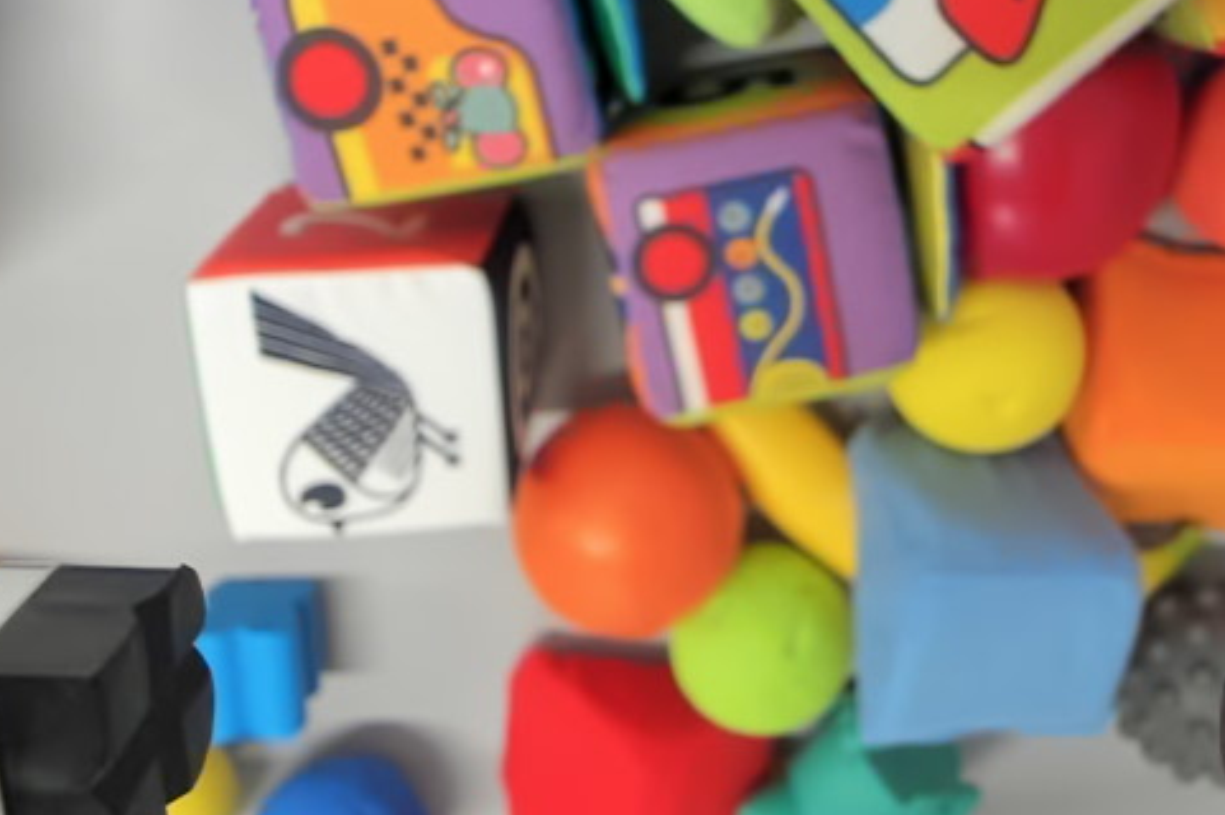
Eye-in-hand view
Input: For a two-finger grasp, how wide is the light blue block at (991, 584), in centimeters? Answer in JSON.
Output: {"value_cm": 8.3}
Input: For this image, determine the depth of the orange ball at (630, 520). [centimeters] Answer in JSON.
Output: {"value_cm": 37.6}
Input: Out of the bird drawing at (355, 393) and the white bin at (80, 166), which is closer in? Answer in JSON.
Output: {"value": "bird drawing"}
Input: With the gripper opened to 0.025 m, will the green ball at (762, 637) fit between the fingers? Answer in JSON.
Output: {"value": false}
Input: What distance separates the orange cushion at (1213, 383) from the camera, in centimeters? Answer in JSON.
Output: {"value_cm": 40.1}
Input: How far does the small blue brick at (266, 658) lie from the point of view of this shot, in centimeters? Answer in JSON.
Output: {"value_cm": 41.7}
